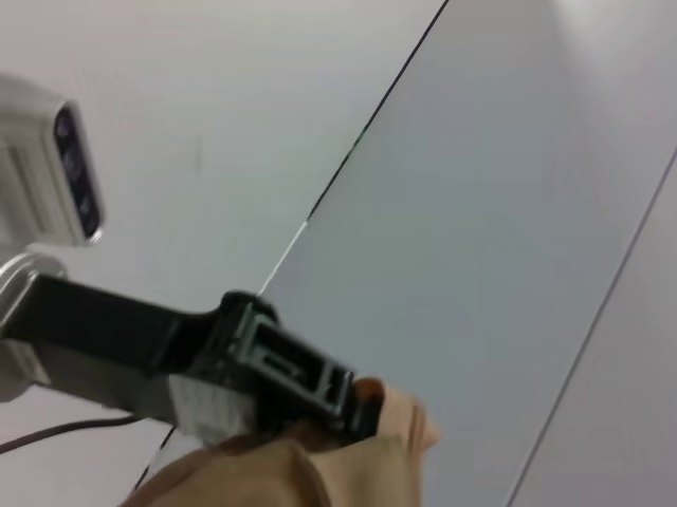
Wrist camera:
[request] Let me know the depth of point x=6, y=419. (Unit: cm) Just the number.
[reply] 63.5
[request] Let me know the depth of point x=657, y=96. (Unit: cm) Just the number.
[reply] 63.6
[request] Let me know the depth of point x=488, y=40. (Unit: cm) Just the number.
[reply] 81.7
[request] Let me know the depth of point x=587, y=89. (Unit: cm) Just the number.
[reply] 68.9
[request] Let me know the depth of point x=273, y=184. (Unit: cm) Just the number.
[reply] 78.2
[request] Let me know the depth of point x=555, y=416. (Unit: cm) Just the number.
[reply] 52.9
